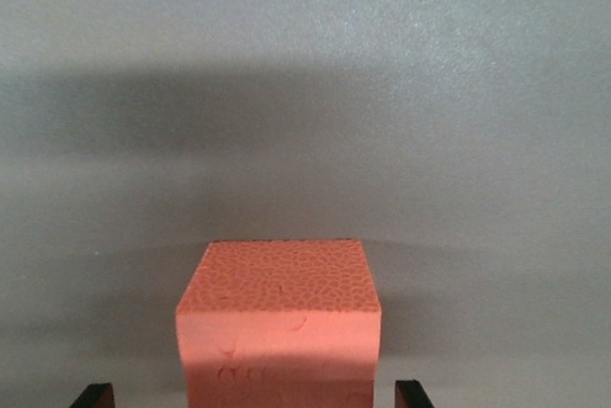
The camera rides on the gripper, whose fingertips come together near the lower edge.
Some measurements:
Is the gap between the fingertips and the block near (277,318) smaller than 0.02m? no
